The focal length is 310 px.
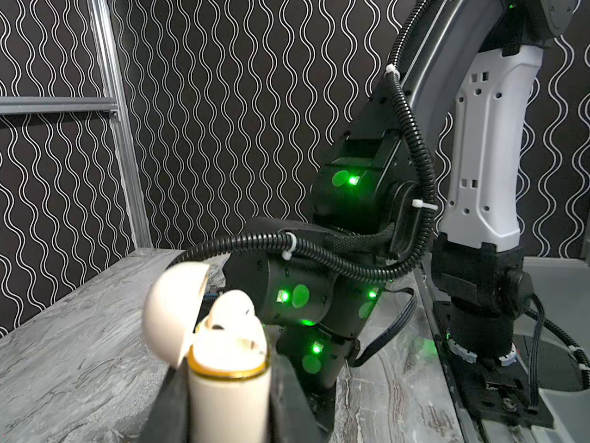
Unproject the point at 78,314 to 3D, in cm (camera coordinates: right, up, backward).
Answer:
(-42.2, -17.1, -55.0)

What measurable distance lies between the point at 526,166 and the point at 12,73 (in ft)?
3.31

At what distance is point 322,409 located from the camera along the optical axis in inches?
10.79

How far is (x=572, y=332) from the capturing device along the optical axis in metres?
0.51

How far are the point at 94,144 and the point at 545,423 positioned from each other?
92.4 cm

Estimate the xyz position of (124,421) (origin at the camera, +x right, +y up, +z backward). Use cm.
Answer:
(-20.6, -22.4, -35.5)

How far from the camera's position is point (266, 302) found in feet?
0.66

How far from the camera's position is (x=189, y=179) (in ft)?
2.67

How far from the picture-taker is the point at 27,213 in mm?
566

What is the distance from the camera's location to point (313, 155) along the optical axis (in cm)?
71.9

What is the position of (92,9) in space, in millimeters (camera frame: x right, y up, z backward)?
(-528, 522, -696)

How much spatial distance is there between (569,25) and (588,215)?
0.30 meters

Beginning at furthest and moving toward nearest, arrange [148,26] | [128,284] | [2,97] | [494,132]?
[148,26]
[128,284]
[2,97]
[494,132]

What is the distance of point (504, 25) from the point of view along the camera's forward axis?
12.61 inches

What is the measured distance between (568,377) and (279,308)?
0.40 m

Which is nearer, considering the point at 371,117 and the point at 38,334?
the point at 371,117

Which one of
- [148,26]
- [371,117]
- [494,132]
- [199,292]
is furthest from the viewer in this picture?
[148,26]

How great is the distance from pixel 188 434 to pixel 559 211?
77.2 cm

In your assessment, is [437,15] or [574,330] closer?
[437,15]

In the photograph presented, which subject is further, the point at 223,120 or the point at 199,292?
the point at 223,120

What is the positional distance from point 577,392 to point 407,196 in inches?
13.41

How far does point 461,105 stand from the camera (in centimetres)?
35.8

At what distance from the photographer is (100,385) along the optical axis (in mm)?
400
